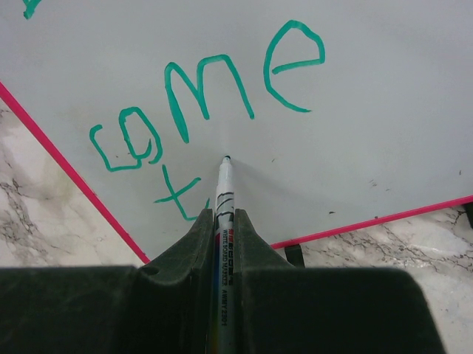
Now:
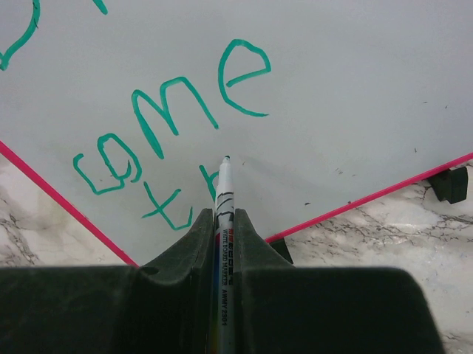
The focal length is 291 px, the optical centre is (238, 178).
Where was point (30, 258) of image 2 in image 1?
[29, 227]
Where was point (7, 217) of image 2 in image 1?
[10, 182]
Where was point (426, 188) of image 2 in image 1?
[459, 213]
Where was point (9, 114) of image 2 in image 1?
[27, 70]
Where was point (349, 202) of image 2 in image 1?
[375, 217]
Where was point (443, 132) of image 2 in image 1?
out of view
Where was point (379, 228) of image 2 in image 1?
[402, 249]
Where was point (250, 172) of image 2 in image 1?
[278, 170]
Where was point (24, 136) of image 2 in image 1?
[41, 98]
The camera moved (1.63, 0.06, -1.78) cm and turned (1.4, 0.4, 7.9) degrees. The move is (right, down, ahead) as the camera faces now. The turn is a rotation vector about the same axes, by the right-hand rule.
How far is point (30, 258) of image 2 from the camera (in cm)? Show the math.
Same point in image 1: (29, 227)
Lens distortion: small
Without the rotation = (29, 227) rotated by (-1.4, -0.4, -7.9) degrees = (34, 263)
Shift in y = 263 − 258 = 5 px, too small to triangulate
Estimated depth ≈ 33.5 cm
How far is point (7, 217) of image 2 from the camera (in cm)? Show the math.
Same point in image 1: (10, 182)
Lens distortion: small
Without the rotation = (10, 182) rotated by (-1.4, -0.4, -7.9) degrees = (9, 221)
Shift in y = 221 − 217 = 4 px, too small to triangulate
Estimated depth ≈ 35.0 cm
